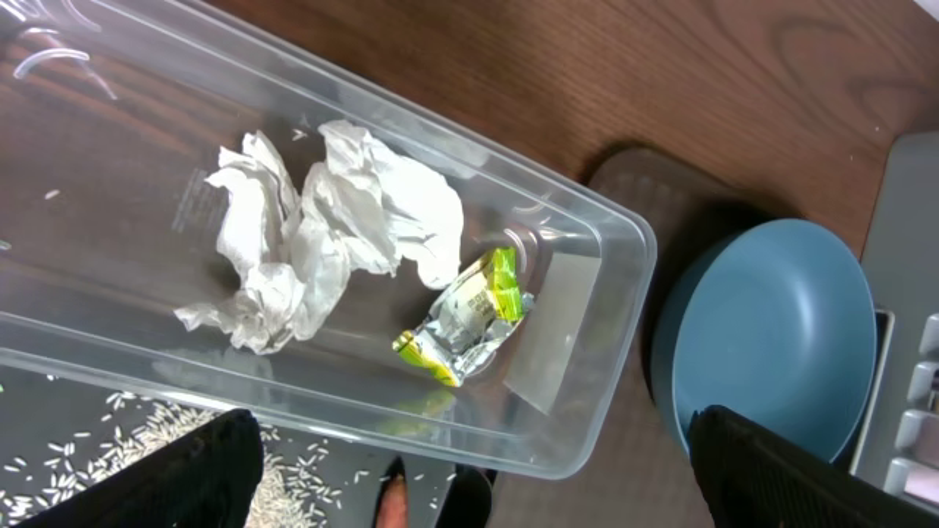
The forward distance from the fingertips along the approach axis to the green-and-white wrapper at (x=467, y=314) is 7 inches.
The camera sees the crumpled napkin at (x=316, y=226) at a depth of 9 inches.
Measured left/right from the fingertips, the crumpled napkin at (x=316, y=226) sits 3 inches left.
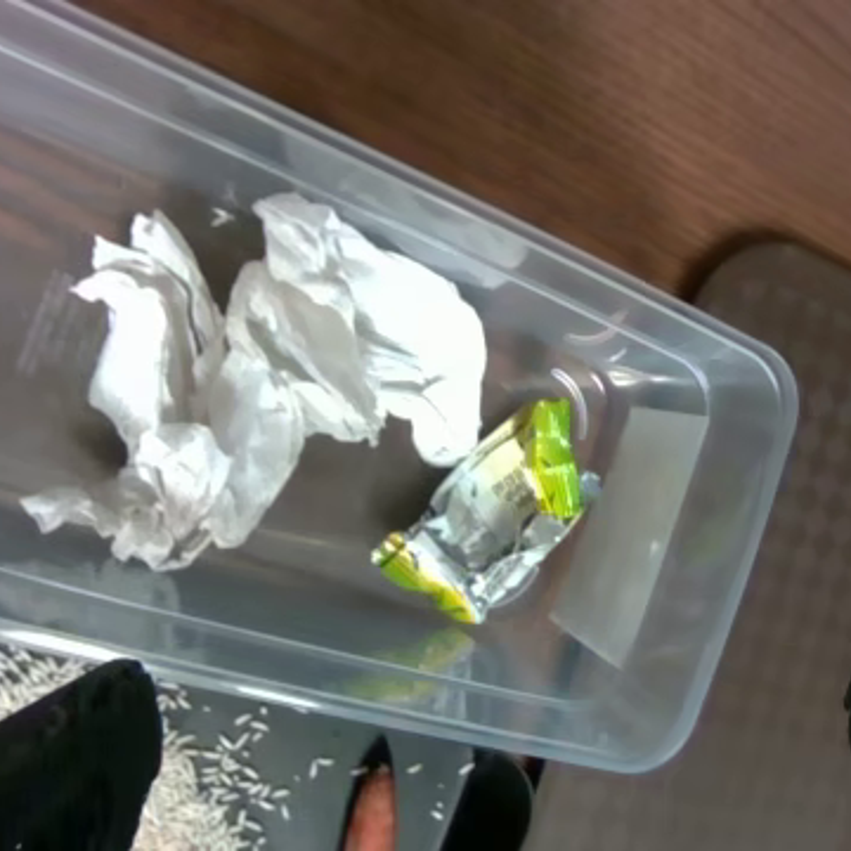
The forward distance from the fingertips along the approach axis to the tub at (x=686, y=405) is 7 inches.
